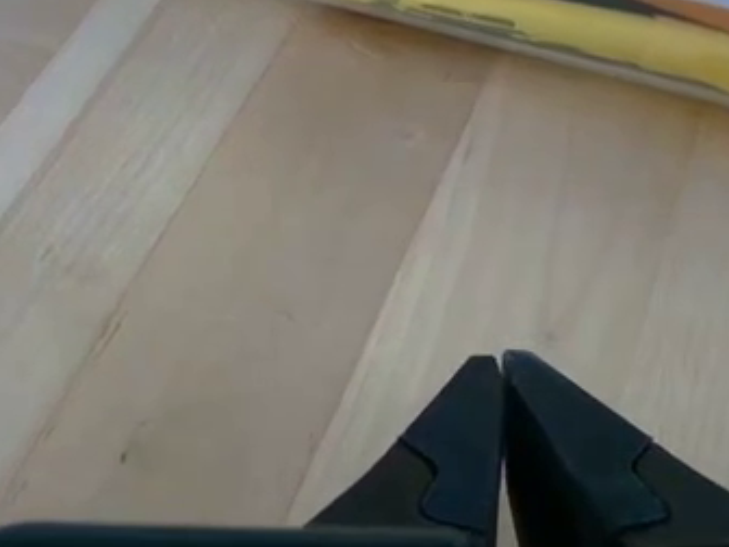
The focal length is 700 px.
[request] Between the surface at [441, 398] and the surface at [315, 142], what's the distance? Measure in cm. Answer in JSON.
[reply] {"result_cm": 7.8}
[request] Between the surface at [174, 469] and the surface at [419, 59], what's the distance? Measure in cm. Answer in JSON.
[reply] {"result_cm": 9.8}
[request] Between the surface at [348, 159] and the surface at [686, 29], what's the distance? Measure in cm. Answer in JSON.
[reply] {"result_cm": 7.1}
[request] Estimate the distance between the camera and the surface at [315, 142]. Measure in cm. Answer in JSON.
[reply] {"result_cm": 14.9}
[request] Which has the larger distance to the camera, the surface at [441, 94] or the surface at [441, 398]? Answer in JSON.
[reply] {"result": "surface at [441, 94]"}
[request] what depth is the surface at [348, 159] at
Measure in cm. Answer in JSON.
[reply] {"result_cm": 14.7}
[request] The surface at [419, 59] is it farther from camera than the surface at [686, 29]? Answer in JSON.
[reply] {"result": true}
